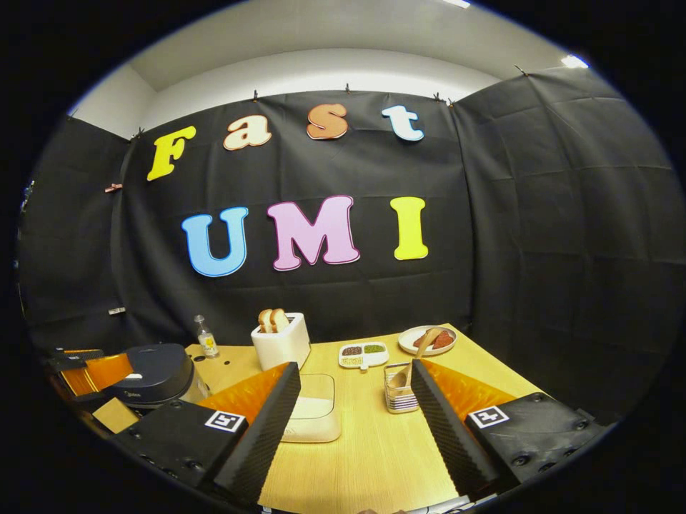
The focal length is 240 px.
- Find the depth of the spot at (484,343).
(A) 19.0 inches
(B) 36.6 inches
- (B)
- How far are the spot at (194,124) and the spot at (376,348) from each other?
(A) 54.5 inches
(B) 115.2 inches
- (A)
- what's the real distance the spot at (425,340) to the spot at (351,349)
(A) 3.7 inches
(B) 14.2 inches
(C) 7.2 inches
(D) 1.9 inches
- (B)
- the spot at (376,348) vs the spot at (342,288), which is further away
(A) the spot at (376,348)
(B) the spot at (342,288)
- (B)
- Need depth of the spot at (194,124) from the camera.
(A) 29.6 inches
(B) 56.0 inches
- (A)
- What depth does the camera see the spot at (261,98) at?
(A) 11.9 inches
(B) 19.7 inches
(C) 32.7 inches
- (C)
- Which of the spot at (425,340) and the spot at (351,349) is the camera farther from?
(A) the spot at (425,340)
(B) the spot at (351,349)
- (B)
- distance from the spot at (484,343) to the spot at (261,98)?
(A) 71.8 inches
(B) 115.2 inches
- (A)
